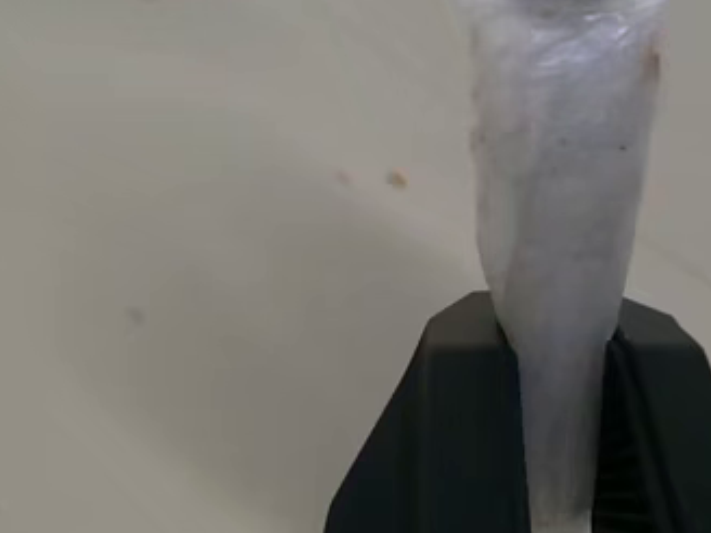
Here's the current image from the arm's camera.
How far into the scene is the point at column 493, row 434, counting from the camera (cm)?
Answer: 6.6 cm
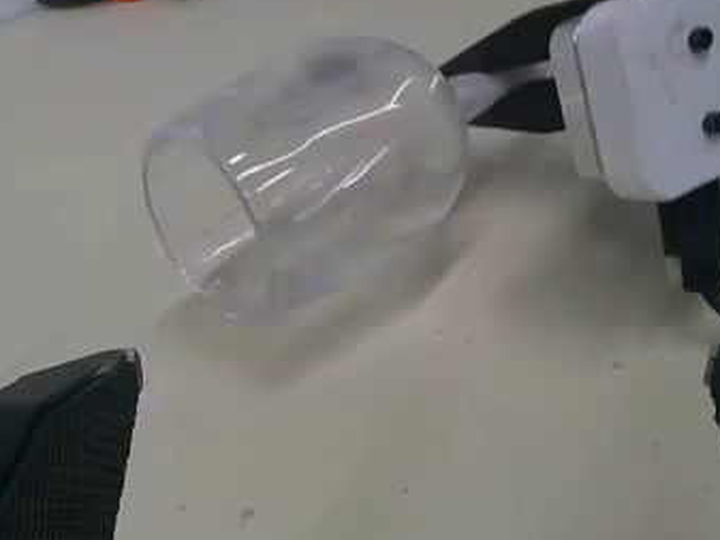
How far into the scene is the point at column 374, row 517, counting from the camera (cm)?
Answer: 19.0 cm
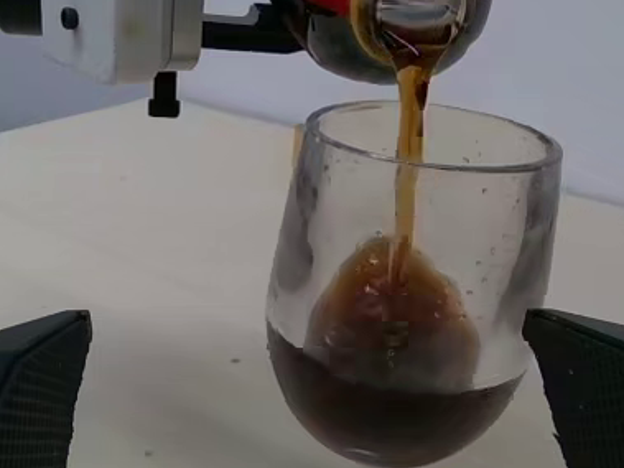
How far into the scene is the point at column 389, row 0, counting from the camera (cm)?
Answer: 16.2 cm
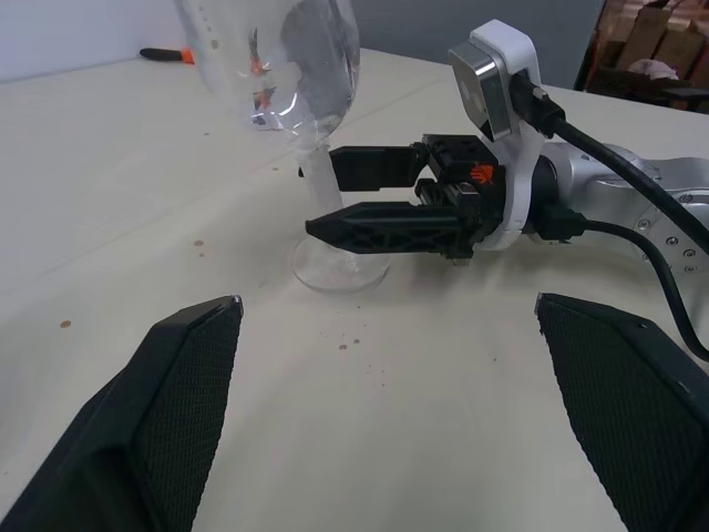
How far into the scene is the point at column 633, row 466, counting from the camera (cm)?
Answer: 7.0 cm
